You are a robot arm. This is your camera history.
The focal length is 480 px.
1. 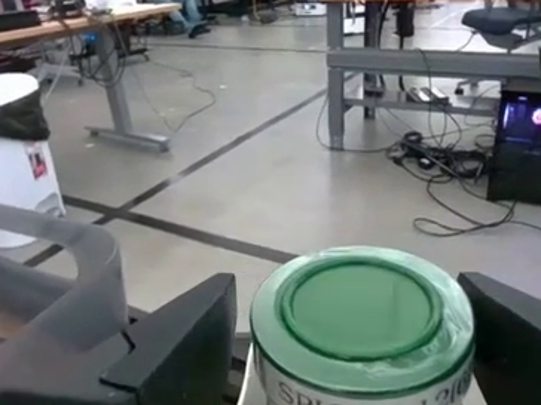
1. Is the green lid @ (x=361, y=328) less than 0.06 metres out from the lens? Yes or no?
No
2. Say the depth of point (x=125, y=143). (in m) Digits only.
2.99
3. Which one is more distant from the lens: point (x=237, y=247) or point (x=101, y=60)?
point (x=101, y=60)
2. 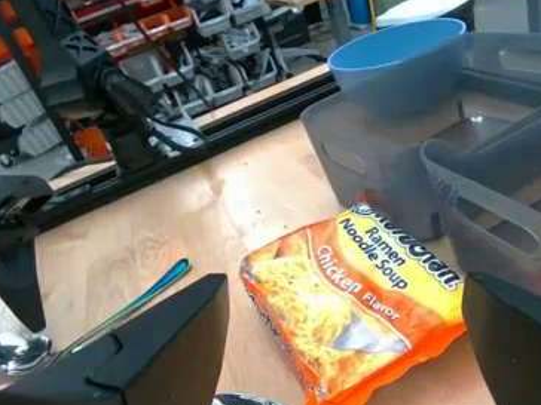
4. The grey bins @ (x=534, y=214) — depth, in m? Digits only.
0.20
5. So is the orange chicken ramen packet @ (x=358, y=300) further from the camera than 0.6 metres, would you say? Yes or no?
No
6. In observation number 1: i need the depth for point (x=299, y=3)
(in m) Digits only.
6.26
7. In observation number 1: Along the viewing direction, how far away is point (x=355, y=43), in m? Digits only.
2.63
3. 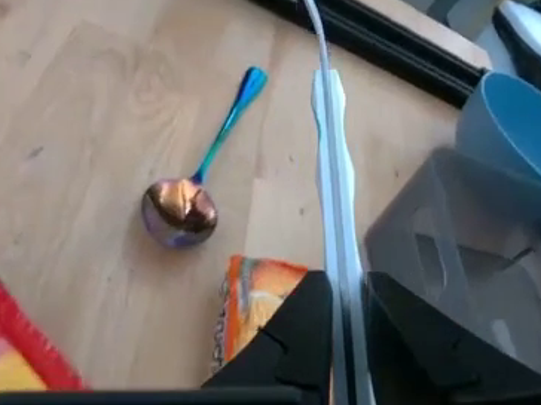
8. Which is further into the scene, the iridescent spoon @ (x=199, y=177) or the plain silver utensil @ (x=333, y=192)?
iridescent spoon
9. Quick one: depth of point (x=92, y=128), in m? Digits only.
0.29
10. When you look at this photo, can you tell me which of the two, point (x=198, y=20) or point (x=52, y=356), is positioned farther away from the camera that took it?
point (x=198, y=20)
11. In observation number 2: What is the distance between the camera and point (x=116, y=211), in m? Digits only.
0.56
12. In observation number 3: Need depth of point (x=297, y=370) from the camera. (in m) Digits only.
0.06
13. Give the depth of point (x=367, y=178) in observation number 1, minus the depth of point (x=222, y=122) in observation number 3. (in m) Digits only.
1.95
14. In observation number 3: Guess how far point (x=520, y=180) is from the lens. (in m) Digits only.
0.34
